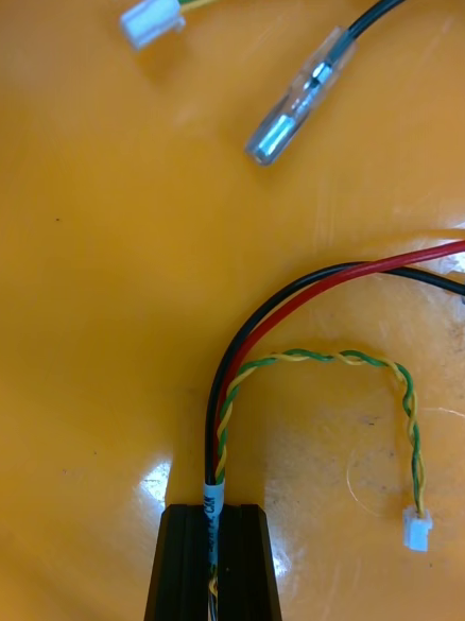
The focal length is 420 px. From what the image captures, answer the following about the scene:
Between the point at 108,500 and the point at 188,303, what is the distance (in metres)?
0.054

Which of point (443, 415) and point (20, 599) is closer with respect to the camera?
point (443, 415)

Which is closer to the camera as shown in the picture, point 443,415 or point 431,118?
point 431,118

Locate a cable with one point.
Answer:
(276, 299)

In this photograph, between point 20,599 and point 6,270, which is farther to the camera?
point 20,599

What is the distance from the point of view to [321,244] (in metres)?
0.076

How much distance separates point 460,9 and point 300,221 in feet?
0.125

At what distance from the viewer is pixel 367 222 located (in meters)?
0.075

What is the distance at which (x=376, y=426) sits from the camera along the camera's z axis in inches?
3.54

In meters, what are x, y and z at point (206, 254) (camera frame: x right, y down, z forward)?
(-0.005, -0.010, 0.077)

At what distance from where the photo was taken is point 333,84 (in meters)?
0.067

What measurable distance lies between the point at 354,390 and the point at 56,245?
0.213 ft

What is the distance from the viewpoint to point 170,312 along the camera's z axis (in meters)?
0.081

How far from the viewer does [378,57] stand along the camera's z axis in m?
0.066

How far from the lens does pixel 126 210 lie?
0.074 meters

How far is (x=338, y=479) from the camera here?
95 mm

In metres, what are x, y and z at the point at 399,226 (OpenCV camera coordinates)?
(0.030, -0.015, 0.075)
